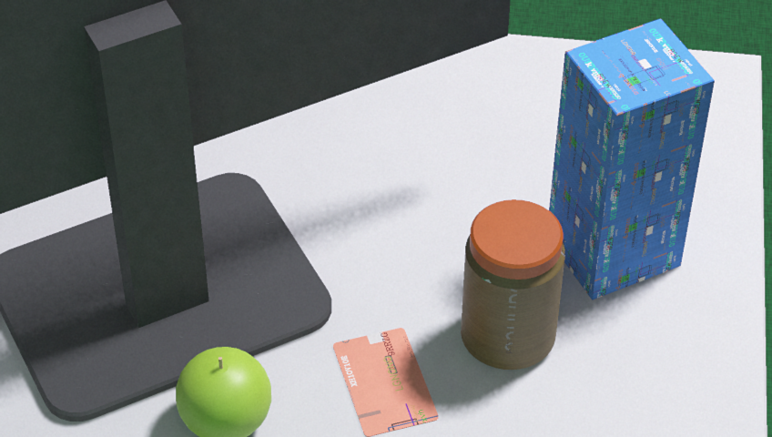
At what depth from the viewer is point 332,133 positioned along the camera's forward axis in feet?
4.98

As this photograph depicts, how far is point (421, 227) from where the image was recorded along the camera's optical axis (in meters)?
1.45

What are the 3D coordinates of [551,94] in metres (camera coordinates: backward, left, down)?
(-1.548, -0.134, -0.101)

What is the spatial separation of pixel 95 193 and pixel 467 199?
11.32 inches

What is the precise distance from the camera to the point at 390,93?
1.55 meters

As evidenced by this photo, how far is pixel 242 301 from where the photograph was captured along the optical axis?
1386 millimetres

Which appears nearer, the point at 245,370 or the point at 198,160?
the point at 245,370

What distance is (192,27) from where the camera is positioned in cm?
123.1

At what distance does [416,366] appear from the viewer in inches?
53.50

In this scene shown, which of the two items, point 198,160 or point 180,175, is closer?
point 180,175

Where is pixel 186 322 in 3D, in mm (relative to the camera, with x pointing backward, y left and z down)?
(-1373, 144, 75)

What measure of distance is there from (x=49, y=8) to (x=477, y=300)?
1.175ft

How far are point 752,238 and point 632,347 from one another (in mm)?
146

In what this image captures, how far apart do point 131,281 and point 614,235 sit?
1.126 feet

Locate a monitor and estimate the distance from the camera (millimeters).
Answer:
(141, 136), 1238 millimeters

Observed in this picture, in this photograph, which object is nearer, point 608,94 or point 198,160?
point 608,94

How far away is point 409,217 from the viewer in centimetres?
145.7

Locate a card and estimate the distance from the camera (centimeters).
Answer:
(385, 381), 134.9 centimeters

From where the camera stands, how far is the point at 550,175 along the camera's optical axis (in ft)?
4.88
